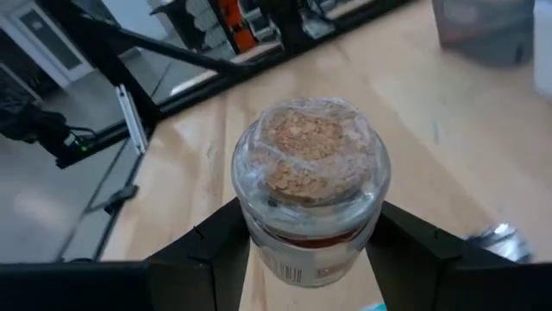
> I'd like to know the distance between the spot at pixel (384, 15) and the spot at pixel (503, 106). Answer in cm. A rough figure will do.
37
> I'd like to know the distance between the spot at pixel (47, 137) and the spot at pixel (467, 100). Answer in cm. A rough figure will do.
80
> I'd like to know the distance between the spot at pixel (242, 128) and the spot at pixel (312, 137). Answer in cm. A rough figure will do.
40
> Work out how far the spot at pixel (312, 137) is from the camera's viewpoint. Answer in cm. A rough figure will do.
7
> Which one is closer to the lens, the spot at pixel (384, 15) or the spot at pixel (467, 100), in this image?
spot at pixel (467, 100)
> what is distance of the spot at pixel (116, 53) to the camera
Answer in cm. A rough figure will do.
54
> The spot at pixel (503, 106) is how far from the camera, in cm? A rough figure will do.
28
